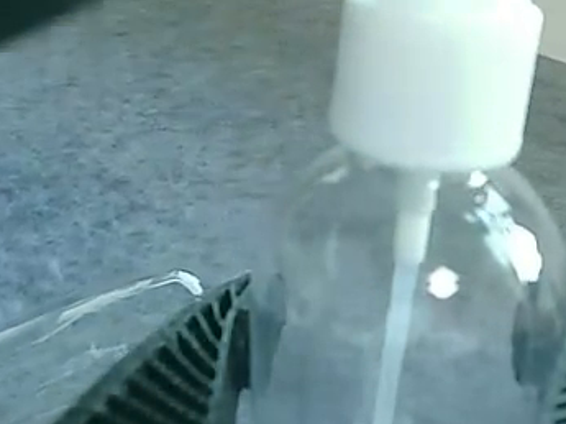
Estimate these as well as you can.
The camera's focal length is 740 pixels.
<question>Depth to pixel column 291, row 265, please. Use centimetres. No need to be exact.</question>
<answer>10 centimetres</answer>
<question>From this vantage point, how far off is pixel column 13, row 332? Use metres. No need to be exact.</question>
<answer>0.27 metres</answer>
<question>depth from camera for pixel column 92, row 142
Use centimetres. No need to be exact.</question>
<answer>36 centimetres</answer>
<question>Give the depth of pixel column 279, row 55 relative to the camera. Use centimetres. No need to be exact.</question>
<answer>43 centimetres</answer>
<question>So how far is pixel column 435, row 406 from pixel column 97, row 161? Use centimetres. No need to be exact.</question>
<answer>28 centimetres</answer>
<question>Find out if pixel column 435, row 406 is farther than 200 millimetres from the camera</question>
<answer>No</answer>
